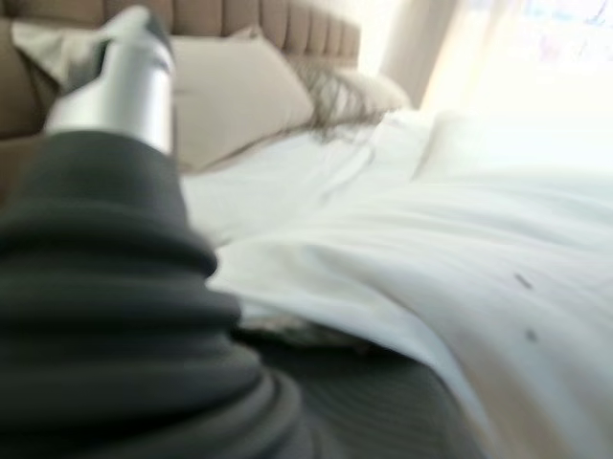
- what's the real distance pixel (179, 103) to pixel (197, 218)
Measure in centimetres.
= 27.7
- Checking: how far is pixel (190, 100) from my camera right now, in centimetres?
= 60.8
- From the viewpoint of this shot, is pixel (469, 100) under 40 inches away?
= no
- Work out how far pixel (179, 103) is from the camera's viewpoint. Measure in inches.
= 23.4
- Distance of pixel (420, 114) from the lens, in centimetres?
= 150.6
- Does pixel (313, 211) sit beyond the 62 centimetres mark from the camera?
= no
